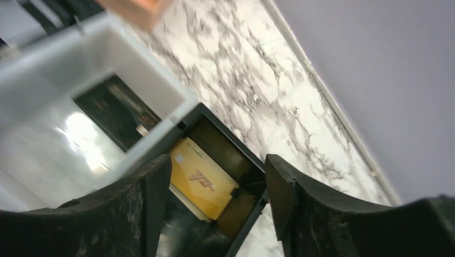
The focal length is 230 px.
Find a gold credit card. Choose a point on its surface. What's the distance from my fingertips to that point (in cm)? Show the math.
Where the fingertips would meet: pixel (218, 158), depth ≈ 14.9 cm
Gold credit card: pixel (203, 184), depth ≈ 27.2 cm
Forward = object depth − fingertip depth = 27.2 − 14.9 = 12.3 cm
Right of the fingertips ≈ -2.4 cm
Down from the fingertips ≈ 4.6 cm
Straight-line distance = √(forward² + right² + down²) = √(12.3² + (-2.4)² + 4.6²) = 13.3 cm
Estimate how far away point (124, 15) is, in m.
0.303
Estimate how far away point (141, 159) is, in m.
0.194
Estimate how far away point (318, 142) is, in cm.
38.6
